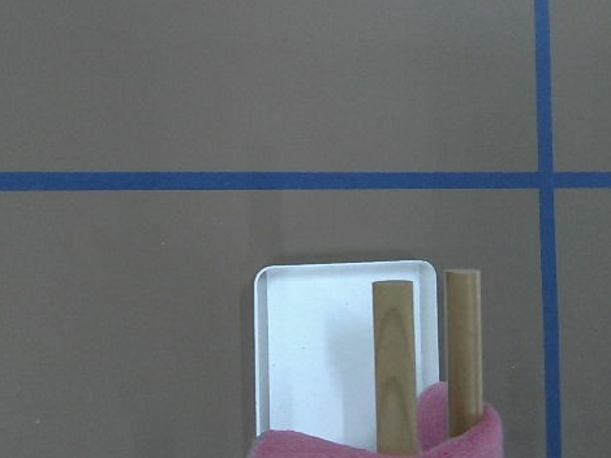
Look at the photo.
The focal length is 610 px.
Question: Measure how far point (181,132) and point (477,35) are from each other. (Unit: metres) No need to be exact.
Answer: 0.19 m.

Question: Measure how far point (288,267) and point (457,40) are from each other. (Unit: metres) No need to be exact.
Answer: 0.17 m.

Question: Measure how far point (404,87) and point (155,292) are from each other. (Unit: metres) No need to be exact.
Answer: 0.19 m.

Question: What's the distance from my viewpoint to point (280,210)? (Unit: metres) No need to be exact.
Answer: 0.35 m.

